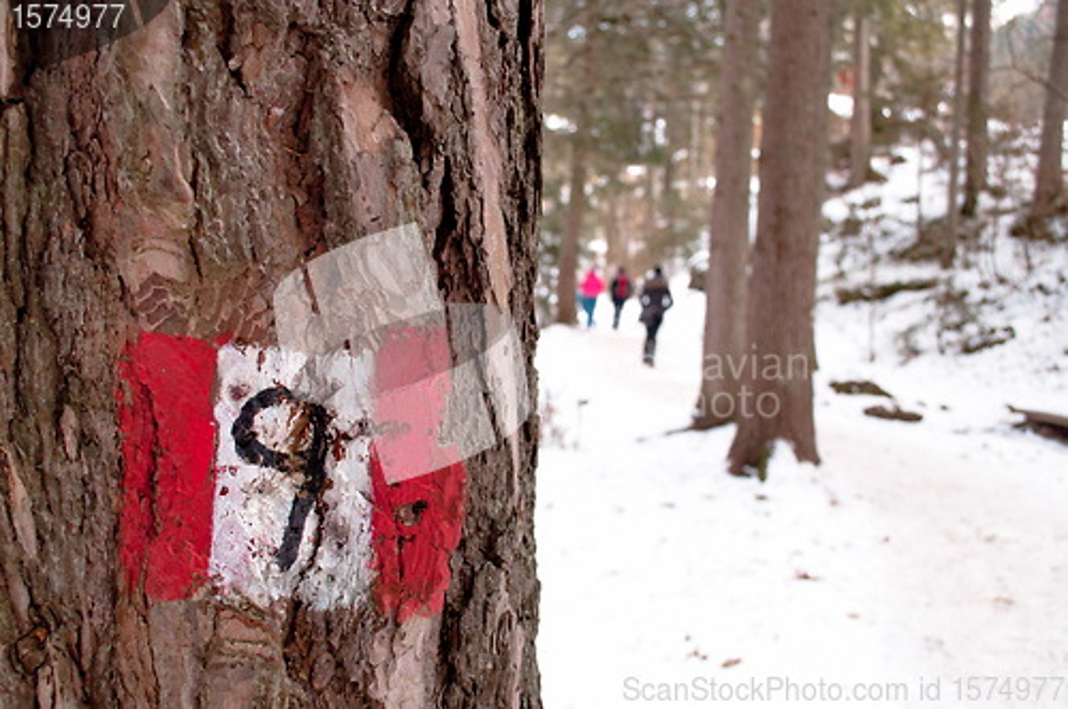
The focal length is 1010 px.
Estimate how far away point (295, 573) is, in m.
0.541
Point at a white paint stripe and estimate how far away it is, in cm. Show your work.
Pixel: (278, 490)
Opposite edges: (285, 351), (295, 596)
Size in the image = sqrt((295 - 285)^2 + (596 - 351)^2) = 245 px
Physical size ≈ 13.1 cm
Distance = focal length * physical size / size in the image = 1010 * 13.1 / 245 = 54.0 cm
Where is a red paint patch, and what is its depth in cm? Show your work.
Pixel: (167, 464)
Opposite edges: (165, 599), (167, 336)
Size in the image = sqrt((167 - 165)^2 + (599 - 336)^2) = 263 px
Physical size ≈ 13.9 cm
Distance = focal length * physical size / size in the image = 1010 * 13.9 / 263 = 53.4 cm
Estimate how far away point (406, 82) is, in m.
0.540
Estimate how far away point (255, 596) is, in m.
0.539
